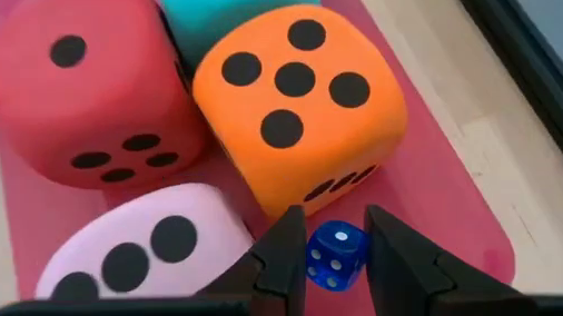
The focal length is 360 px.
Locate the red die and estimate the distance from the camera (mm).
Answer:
(76, 79), 163 mm

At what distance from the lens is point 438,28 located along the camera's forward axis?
0.831 feet

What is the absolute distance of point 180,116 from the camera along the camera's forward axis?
17.5 cm

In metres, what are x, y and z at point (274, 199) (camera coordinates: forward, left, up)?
(0.154, 0.003, -0.018)

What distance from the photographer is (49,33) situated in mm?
171

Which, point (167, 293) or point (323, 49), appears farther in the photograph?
point (323, 49)

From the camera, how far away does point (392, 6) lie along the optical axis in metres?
0.263

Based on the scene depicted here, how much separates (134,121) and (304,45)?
0.275ft

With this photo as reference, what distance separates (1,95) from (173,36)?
3.11 inches

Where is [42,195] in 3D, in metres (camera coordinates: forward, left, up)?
(0.234, 0.149, -0.024)

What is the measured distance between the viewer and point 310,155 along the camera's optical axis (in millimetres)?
146

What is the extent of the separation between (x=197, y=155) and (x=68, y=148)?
68mm

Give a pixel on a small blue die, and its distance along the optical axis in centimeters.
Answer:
[336, 256], 9.7 centimeters

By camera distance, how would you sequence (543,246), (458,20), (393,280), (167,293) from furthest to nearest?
(458,20) → (543,246) → (167,293) → (393,280)

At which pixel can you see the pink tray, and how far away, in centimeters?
(437, 213), 20.6 centimeters

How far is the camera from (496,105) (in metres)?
0.229

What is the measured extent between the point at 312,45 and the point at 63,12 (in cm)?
11.8

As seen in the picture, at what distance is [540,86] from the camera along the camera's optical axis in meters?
0.222

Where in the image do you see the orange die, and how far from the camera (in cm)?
[299, 102], 15.1 cm

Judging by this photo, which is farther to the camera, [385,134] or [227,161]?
[227,161]

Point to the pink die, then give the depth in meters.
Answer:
(139, 253), 0.135 meters

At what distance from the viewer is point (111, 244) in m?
0.136
